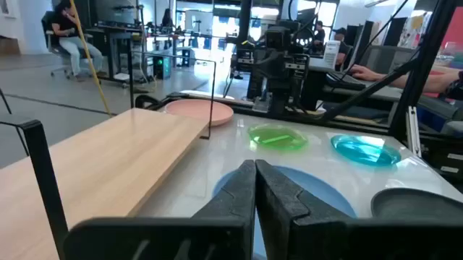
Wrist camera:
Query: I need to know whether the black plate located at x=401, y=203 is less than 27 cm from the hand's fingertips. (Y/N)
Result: N
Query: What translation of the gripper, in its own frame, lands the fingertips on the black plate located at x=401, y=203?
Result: right: 25.8 cm; down: 17.9 cm; forward: 21.5 cm
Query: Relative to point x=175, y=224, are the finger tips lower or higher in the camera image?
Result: higher
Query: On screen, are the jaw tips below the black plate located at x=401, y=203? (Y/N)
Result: N
